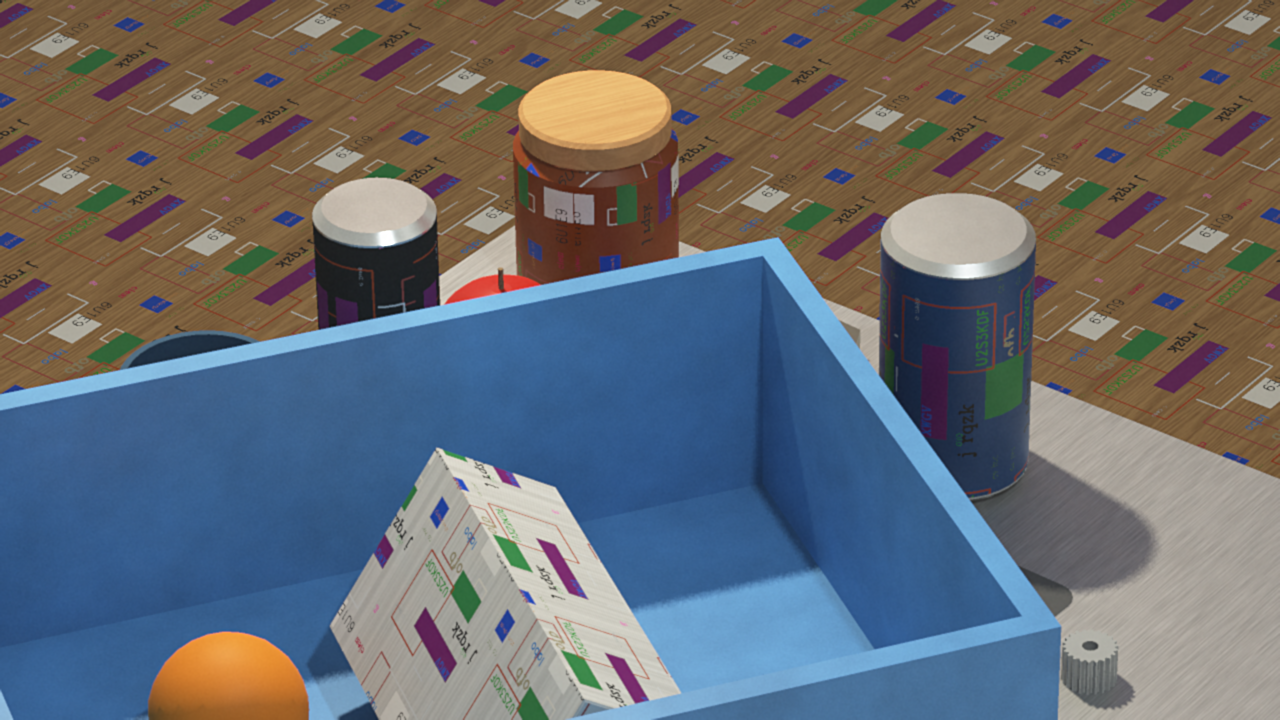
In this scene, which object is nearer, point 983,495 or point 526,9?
point 983,495

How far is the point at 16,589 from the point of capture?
218.4 cm

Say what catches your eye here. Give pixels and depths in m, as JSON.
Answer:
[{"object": "gear", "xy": [1089, 662], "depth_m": 2.156}, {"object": "can", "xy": [961, 332], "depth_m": 2.229}]

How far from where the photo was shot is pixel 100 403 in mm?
2150

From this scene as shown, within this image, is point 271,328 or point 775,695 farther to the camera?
point 271,328

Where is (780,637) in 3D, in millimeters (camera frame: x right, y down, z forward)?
(59, 116, 2196)

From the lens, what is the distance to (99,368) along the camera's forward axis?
4027mm

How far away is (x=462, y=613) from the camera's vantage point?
2071mm

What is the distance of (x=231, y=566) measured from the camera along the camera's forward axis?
2216 millimetres

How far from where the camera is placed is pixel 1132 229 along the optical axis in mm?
4178

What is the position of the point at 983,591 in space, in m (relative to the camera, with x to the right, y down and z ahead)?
(0.134, 0.090, 2.044)

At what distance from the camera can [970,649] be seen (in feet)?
6.536

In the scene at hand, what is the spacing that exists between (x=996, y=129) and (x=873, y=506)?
2.181 m

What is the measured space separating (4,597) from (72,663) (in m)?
0.039

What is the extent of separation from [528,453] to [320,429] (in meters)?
0.097

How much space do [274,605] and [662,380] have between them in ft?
0.626

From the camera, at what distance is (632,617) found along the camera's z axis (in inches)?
81.79
